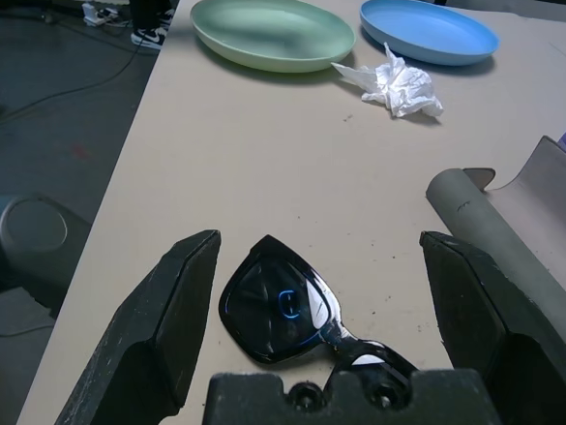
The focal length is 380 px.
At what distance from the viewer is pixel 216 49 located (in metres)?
0.376

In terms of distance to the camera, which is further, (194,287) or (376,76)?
(376,76)

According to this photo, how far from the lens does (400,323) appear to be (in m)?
0.204

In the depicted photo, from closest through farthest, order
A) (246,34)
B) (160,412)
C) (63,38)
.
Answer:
(160,412) < (246,34) < (63,38)

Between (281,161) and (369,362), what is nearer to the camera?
(369,362)

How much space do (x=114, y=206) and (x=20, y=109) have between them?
5.531ft

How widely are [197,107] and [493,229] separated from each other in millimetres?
238

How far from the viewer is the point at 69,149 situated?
1411mm

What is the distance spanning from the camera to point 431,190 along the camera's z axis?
10.95 inches

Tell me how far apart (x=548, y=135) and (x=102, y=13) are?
2391mm

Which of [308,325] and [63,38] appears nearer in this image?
[308,325]

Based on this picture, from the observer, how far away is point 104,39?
6.815ft

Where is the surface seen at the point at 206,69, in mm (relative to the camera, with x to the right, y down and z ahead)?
(-73, -138, 364)

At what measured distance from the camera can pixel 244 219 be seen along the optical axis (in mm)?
237

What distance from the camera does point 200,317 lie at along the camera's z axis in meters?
0.104

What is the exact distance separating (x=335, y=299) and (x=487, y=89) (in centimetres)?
37.7

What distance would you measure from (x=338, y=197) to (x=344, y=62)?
0.745 feet

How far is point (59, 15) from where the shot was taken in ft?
7.190

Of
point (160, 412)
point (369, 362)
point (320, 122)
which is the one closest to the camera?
point (160, 412)

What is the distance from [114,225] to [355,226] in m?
0.148

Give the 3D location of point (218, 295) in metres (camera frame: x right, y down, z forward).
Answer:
(-0.033, 0.043, 0.197)

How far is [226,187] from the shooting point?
0.834 feet

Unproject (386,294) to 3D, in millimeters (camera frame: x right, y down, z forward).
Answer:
(59, 47, 216)
